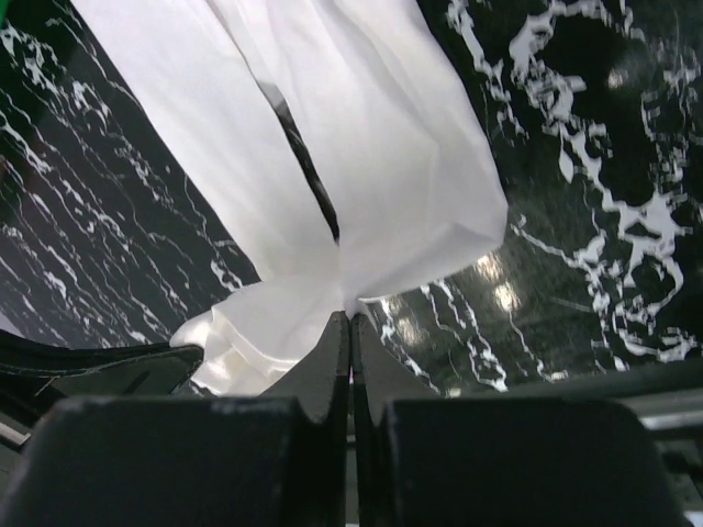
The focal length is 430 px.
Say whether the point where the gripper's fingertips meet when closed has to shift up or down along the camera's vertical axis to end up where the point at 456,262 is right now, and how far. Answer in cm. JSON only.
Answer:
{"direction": "up", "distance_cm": 2.3}

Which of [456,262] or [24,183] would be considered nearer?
[456,262]

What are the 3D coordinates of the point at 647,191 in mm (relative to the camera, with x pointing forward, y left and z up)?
(223, -153, 40)

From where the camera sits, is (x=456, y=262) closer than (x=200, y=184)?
Yes

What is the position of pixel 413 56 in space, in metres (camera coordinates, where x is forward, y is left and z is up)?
(0.235, -0.032, 0.117)

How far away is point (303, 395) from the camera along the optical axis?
0.081 m

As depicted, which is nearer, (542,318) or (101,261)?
(542,318)

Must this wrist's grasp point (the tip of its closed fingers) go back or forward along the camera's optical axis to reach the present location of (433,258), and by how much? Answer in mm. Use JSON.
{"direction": "forward", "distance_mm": 138}

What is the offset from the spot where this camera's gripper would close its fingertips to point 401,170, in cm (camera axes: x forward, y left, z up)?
(12.4, -3.1, 8.1)

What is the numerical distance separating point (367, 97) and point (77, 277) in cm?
46.5

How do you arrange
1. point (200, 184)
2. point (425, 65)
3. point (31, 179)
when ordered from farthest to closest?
point (31, 179)
point (200, 184)
point (425, 65)

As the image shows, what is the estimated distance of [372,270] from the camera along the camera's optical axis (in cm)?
30.8

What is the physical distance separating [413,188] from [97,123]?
298 millimetres

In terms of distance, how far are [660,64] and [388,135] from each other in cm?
13.9

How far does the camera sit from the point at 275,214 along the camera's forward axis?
338mm

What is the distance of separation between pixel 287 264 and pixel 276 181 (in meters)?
0.070

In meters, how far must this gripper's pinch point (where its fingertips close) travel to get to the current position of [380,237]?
0.161

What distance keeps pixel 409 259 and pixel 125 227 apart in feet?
1.019

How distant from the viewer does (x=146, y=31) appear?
303 millimetres

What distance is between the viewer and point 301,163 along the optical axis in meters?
0.308

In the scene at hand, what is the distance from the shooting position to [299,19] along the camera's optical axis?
25.1 cm

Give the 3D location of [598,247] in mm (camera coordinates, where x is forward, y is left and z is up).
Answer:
(248, -141, 12)

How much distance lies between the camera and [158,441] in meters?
0.032

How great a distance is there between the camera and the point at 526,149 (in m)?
0.239

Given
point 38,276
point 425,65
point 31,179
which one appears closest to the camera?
point 425,65

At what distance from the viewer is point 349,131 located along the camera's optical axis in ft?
0.900

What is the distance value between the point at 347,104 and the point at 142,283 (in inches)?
13.25
